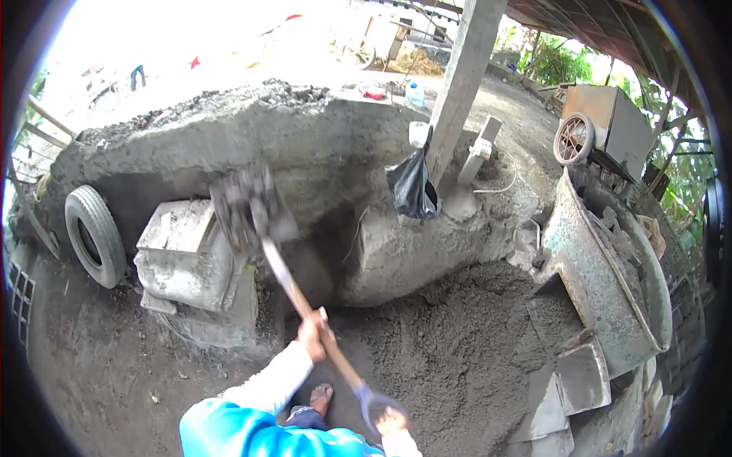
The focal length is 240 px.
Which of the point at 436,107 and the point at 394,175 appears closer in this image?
the point at 436,107

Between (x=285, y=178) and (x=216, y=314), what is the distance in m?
0.726

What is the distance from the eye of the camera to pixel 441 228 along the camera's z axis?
117.8cm

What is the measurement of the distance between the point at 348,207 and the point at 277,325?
2.646 feet

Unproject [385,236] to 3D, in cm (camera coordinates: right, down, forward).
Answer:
(10.6, 2.5, 111.8)

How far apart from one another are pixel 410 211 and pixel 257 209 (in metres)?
0.595

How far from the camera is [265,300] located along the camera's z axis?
1247 millimetres

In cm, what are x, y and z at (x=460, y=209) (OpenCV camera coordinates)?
(50.9, -10.9, 115.2)

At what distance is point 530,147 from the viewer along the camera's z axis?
139.5 centimetres

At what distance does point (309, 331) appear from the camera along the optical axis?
0.541 meters

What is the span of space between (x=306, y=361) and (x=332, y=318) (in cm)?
97.4

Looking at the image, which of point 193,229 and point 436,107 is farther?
point 193,229

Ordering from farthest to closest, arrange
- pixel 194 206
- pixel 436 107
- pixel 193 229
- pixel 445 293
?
1. pixel 445 293
2. pixel 194 206
3. pixel 193 229
4. pixel 436 107

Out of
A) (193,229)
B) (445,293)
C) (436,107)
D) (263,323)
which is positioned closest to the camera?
(436,107)

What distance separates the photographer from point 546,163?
126.9 cm

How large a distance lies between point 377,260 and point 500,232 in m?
0.744

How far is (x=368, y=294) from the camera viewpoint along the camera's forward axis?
4.285 feet

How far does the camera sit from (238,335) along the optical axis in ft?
3.193

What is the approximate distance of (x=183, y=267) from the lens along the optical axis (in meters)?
0.787

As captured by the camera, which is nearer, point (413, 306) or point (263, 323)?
point (263, 323)

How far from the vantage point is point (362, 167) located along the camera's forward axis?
1177mm

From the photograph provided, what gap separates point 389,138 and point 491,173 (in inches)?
26.49

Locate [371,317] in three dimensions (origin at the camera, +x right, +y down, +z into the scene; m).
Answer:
(0.052, 0.549, 1.421)
